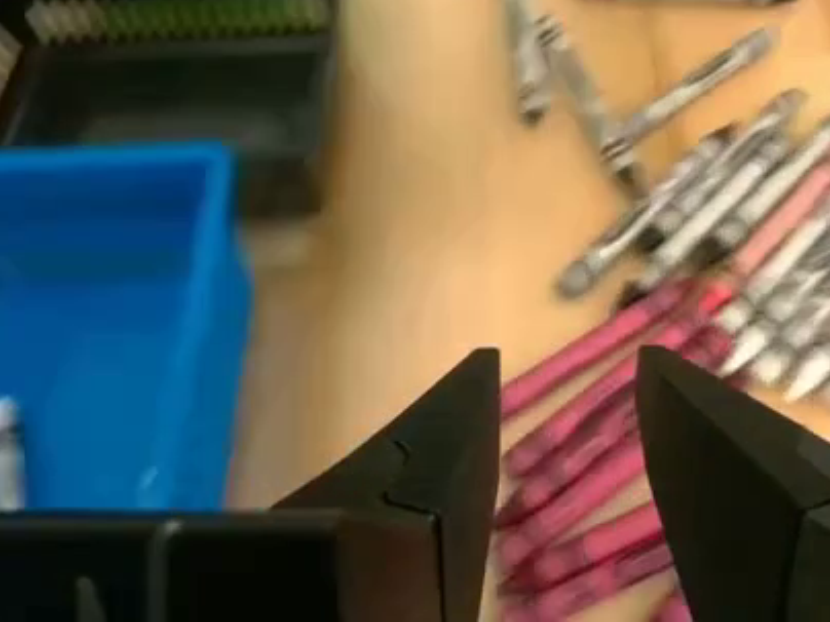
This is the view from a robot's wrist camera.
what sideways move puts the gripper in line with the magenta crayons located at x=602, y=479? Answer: Right 1.4 centimeters.
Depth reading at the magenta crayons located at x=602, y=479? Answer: About 18.4 centimeters.
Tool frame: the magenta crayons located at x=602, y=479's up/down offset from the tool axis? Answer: Down 6.7 centimeters.
